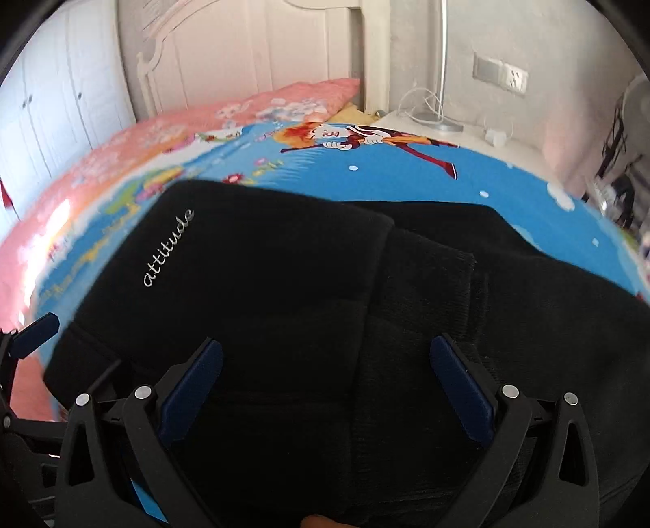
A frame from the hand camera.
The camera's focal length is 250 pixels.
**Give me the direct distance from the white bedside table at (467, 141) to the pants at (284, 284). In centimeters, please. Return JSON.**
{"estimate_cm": 59.4}

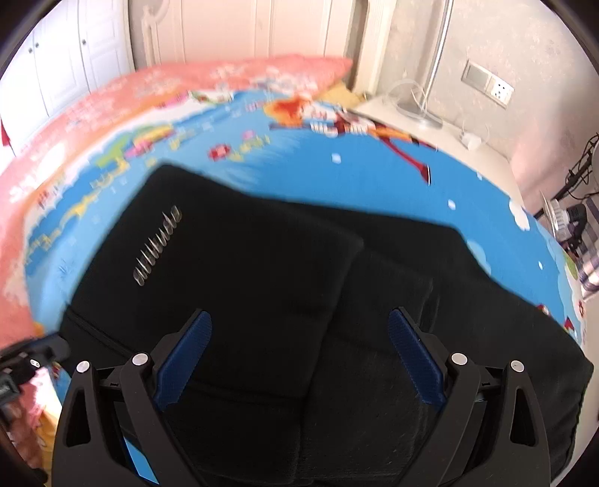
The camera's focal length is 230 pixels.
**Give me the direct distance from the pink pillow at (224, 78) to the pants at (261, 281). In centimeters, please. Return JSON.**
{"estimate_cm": 68.6}

